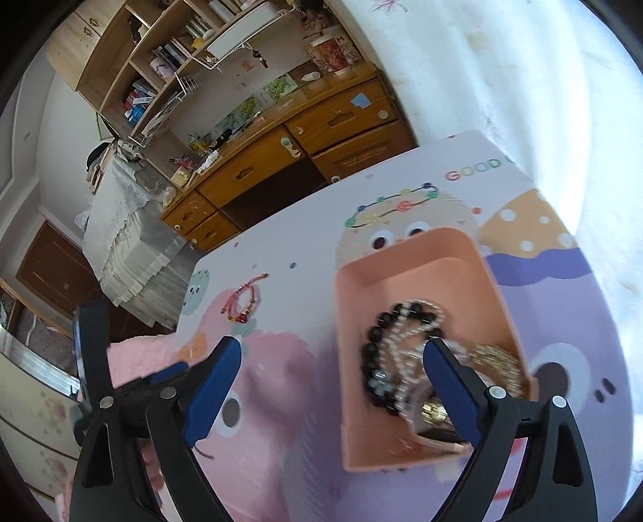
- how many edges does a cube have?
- twelve edges
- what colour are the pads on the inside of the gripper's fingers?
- the pads are blue.
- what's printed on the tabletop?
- it's printed with cartoon characters that have big round eyes.
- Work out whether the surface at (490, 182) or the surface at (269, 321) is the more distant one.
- The surface at (269, 321) is deeper.
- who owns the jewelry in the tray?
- i can't tell who owns it from a photo.
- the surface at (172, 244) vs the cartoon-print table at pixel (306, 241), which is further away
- I think the surface at (172, 244).
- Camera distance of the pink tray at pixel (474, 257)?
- About 0.191 m from the camera.
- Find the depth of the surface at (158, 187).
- Somewhere near 1.127 m.
